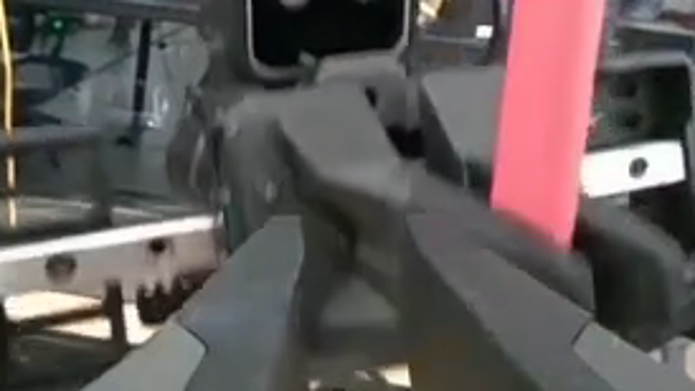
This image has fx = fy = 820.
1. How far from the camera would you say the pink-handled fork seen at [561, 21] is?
~11.4 cm
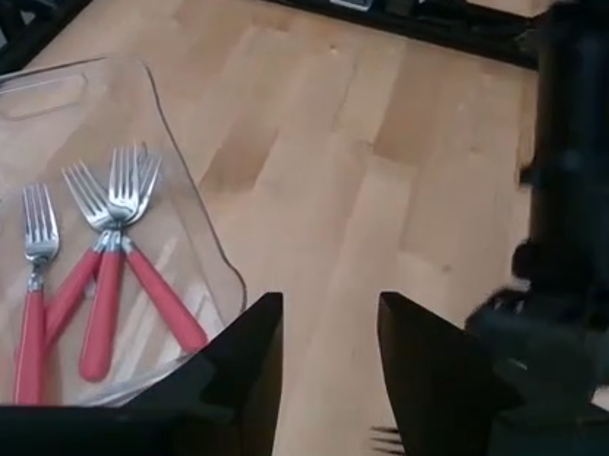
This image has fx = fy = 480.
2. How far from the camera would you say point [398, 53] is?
~56.6 cm
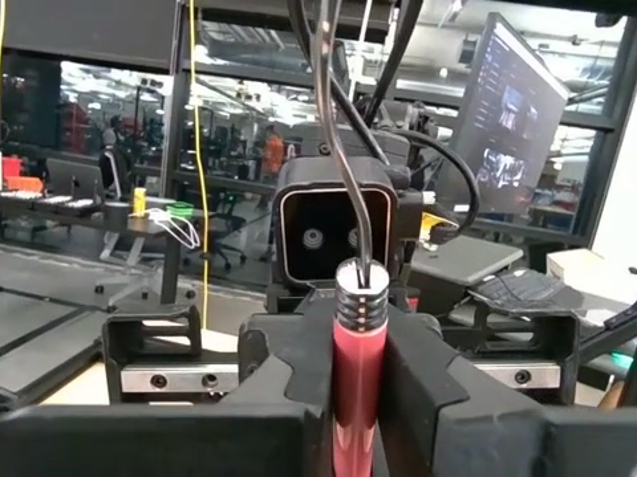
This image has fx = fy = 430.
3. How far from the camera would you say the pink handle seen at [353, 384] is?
~8.2 cm
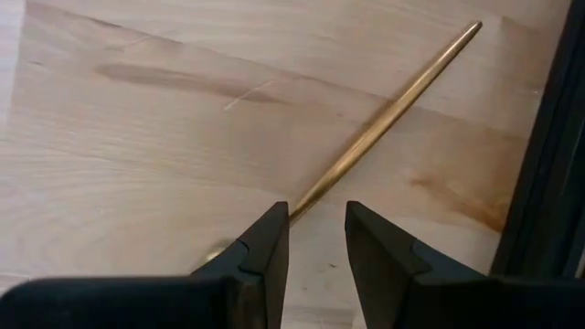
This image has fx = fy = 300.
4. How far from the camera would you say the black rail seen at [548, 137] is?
~12.9 cm
